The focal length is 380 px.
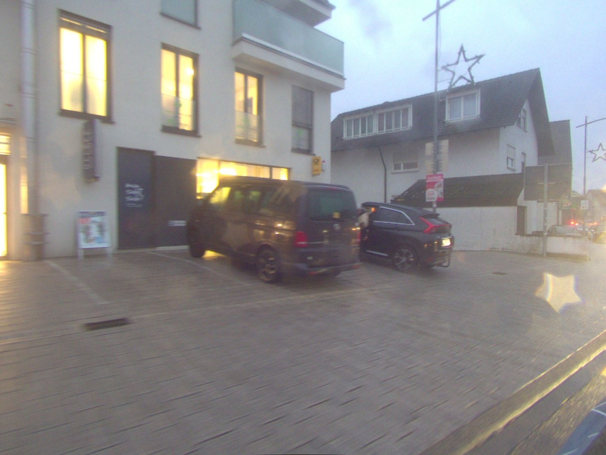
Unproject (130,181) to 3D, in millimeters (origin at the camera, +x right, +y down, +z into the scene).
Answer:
(-4780, -1222, 10404)

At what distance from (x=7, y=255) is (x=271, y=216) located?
6374 millimetres

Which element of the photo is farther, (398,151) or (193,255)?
(398,151)

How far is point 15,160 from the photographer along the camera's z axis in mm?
8516

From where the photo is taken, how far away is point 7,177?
28.0ft

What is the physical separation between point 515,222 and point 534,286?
10.0 m

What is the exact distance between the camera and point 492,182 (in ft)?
65.2

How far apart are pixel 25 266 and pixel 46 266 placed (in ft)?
4.06

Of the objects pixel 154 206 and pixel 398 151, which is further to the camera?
pixel 398 151

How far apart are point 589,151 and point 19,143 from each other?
31028 mm

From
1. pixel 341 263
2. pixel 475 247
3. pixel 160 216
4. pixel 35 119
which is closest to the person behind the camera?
pixel 341 263

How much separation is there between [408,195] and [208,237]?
15.3 m

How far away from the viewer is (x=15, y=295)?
5315 mm

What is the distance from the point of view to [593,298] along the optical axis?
7.66 meters

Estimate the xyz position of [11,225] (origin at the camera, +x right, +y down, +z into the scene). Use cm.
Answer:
(-667, -6, 857)

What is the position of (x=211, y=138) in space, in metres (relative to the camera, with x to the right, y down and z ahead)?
(-2.90, -2.72, 11.86)

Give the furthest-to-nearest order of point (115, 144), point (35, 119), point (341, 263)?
point (115, 144), point (35, 119), point (341, 263)

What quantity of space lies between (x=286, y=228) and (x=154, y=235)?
222 inches

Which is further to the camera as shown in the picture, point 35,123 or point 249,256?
point 35,123

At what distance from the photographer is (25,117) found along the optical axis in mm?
8404

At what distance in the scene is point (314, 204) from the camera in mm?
6734

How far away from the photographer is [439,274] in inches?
381

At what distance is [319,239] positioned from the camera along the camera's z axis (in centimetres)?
699
